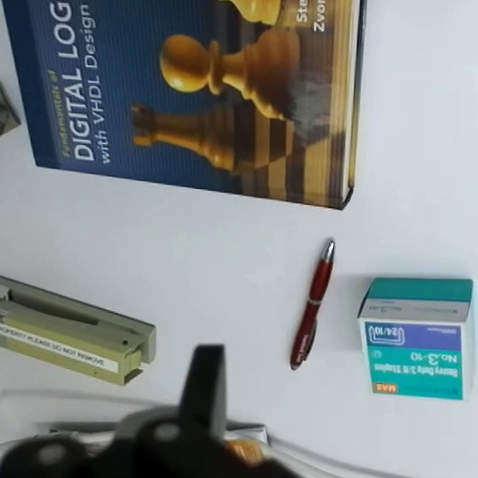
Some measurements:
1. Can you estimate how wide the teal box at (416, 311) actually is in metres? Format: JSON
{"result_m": 0.076}
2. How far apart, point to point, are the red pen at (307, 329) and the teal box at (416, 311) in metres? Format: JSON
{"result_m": 0.116}
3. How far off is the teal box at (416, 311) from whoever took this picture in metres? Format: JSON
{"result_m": 0.454}
